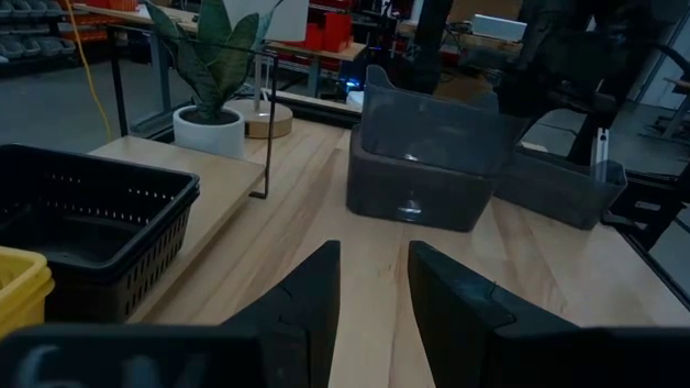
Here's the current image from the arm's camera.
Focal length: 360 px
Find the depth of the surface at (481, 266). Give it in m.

Roughly 0.422 m.

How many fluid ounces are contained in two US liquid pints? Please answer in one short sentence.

Two US liquid pints contain 32 US fluid ounces.

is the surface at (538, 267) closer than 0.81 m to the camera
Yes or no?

Yes.

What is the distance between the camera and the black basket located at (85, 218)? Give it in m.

Approximately 0.323 m.

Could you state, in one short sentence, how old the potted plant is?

The age of the potted plant cannot be determined from this photo.

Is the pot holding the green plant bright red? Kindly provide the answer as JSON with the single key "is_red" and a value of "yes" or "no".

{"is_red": "no"}

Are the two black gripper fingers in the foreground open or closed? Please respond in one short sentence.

The two gripper fingers are open, with a gap between them.

